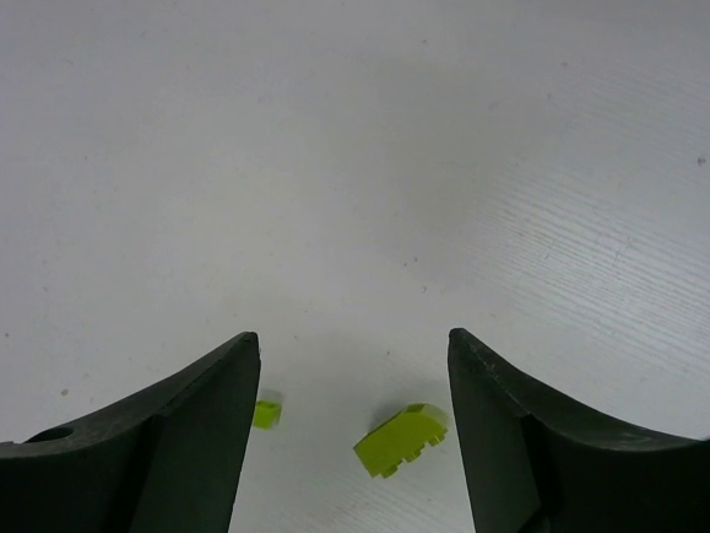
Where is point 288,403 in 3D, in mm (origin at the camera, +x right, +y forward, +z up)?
(-42, 305, -86)

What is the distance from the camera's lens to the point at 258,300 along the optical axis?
319mm

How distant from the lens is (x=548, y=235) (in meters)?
0.274

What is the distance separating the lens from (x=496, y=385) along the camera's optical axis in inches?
3.80

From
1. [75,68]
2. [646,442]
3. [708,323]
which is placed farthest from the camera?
[75,68]

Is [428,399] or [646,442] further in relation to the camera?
[428,399]

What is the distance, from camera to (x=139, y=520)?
7.3cm

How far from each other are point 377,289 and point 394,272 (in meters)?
0.015

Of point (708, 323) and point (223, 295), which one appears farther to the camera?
point (223, 295)

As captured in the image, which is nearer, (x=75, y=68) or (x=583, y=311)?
(x=583, y=311)

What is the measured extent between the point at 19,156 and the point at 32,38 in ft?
0.319

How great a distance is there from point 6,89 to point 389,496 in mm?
429

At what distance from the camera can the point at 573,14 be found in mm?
284

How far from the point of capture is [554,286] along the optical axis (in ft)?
0.885

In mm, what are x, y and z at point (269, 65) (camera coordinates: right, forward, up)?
(-59, 337, 138)

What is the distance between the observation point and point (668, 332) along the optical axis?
0.824 feet

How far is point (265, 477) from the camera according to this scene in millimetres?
304

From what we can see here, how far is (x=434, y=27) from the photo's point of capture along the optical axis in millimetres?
307

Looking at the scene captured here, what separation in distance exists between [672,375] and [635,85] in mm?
162

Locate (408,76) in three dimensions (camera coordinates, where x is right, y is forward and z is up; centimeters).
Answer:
(3.4, 30.8, 12.0)

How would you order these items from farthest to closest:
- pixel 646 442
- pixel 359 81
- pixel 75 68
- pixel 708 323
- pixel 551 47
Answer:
pixel 75 68 > pixel 359 81 > pixel 551 47 > pixel 708 323 > pixel 646 442

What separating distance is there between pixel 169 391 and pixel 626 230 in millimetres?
254

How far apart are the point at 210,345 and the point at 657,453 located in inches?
12.25
